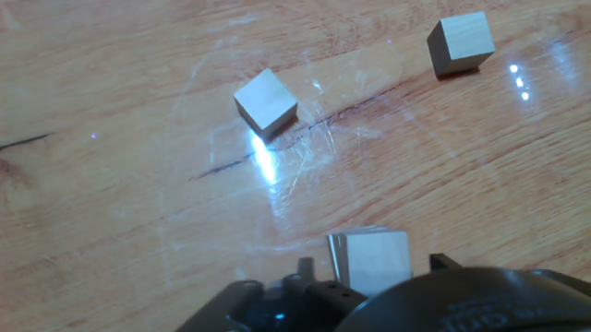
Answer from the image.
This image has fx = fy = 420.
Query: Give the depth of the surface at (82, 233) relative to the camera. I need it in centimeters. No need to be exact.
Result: About 28 centimeters
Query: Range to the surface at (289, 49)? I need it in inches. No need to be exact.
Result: About 12 inches
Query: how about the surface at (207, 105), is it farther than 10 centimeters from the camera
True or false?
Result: True
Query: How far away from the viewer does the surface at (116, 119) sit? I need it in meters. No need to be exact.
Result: About 0.29 meters
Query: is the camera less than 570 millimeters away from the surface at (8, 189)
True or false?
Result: True
